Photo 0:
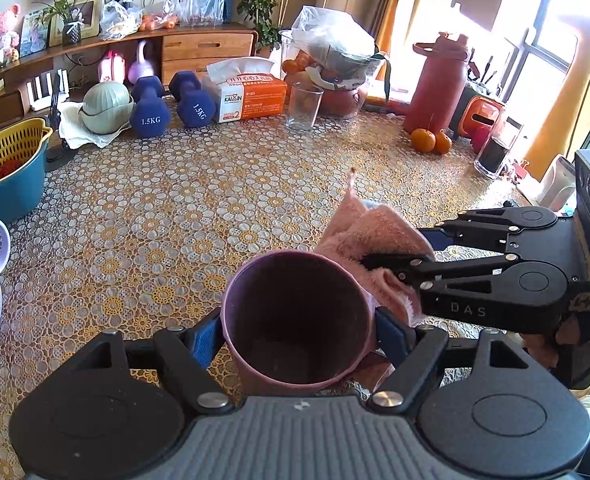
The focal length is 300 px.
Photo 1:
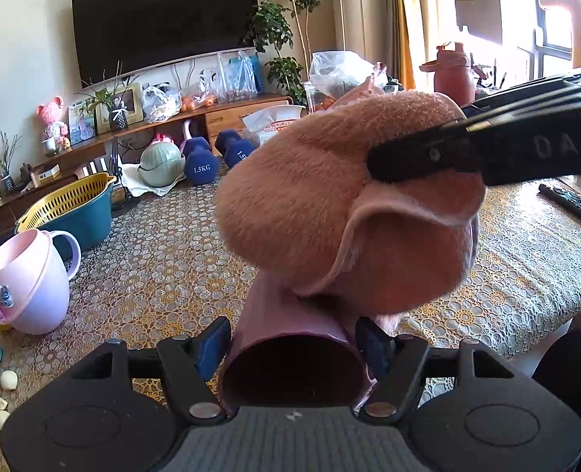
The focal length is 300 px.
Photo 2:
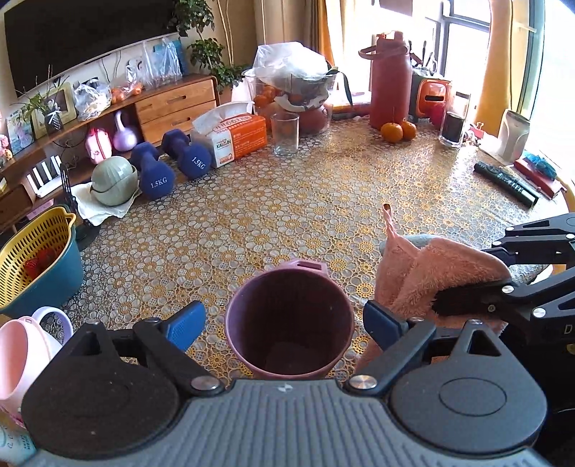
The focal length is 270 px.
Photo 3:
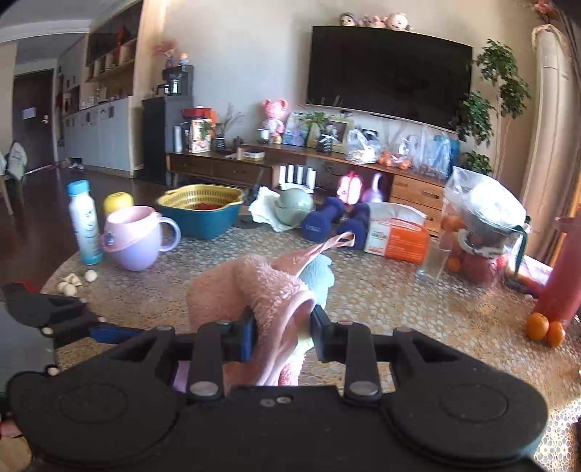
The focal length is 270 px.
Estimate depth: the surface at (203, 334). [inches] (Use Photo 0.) approximately 4.3 inches
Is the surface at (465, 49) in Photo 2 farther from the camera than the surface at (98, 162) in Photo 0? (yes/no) yes
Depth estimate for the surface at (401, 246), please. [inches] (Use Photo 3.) approximately 20.2 inches
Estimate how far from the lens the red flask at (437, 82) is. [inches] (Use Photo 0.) approximately 19.6 inches
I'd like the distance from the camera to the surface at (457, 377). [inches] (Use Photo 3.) approximately 2.1 inches
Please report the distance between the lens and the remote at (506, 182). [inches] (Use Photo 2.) approximately 16.1 inches
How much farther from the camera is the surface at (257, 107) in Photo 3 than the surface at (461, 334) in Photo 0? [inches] 71.7 inches
